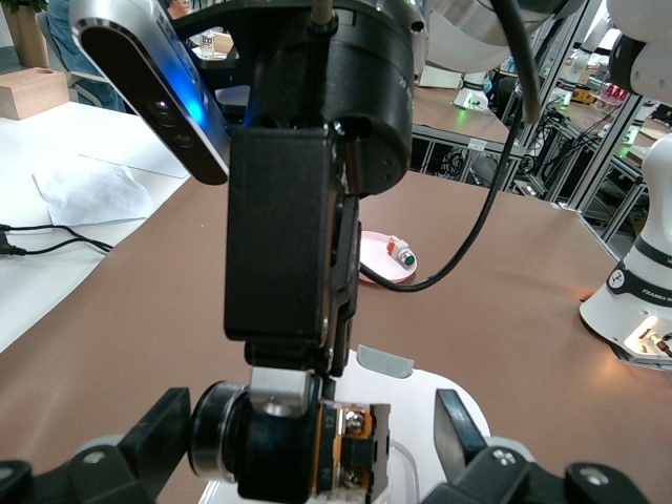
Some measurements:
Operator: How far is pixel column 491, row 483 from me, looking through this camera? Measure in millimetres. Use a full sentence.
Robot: From the lens, pixel column 491, row 483 is about 95 millimetres away.
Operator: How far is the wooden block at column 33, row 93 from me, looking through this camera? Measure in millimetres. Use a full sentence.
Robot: From the lens, the wooden block at column 33, row 93 is about 1208 millimetres away.
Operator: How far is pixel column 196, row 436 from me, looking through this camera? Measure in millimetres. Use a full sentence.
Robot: From the lens, pixel column 196, row 436 is about 138 millimetres away.
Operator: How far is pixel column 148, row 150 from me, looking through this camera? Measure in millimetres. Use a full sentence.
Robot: From the lens, pixel column 148, row 150 is about 1163 millimetres away.
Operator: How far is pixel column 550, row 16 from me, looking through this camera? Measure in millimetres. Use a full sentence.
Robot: From the lens, pixel column 550, row 16 is about 256 millimetres away.
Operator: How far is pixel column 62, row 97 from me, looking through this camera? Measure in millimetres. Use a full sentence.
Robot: From the lens, pixel column 62, row 97 is about 1330 millimetres away.
